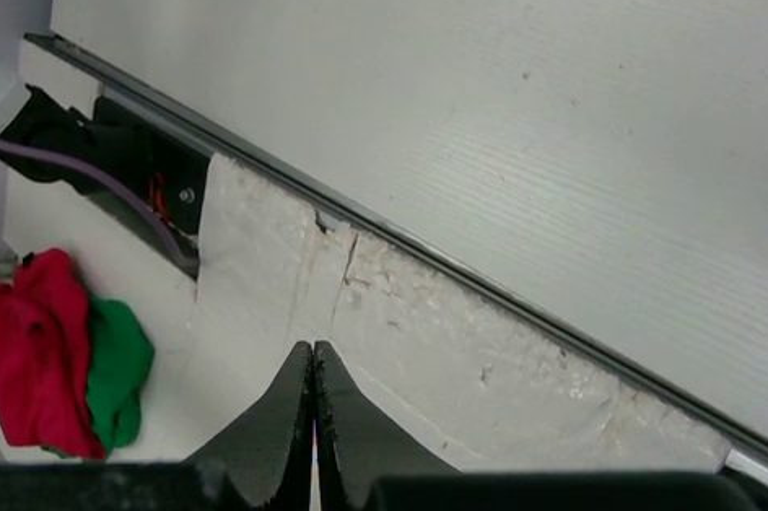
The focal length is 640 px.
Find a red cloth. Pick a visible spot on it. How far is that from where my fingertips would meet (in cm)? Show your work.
Where the fingertips would meet: at (316, 337), depth ≈ 14.9 cm
Red cloth: at (33, 323), depth ≈ 64.8 cm
Ahead = object depth - fingertip depth = 64.8 - 14.9 = 49.9 cm
Right of the fingertips ≈ -29.2 cm
Down from the fingertips ≈ 4.5 cm
Distance = √(ahead² + right² + down²) = √(49.9² + (-29.2)² + 4.5²) = 58.0 cm
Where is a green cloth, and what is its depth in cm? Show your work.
Position in the image: (122, 352)
Edges: (117, 447), (122, 303)
Apparent span = √((122 - 117)² + (447 - 303)²) = 144 px
Actual span ≈ 15.2 cm
Depth = focal length · actual span / apparent span = 640 · 15.2 / 144 = 67.6 cm
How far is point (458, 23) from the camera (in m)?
0.38
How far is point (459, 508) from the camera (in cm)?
3.3
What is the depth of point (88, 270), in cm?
71.6
